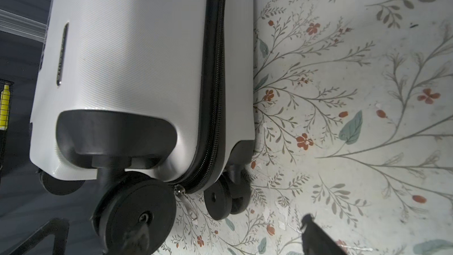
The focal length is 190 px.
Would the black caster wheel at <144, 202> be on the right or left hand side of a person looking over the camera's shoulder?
left
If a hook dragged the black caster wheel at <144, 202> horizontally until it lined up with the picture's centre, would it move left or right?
right
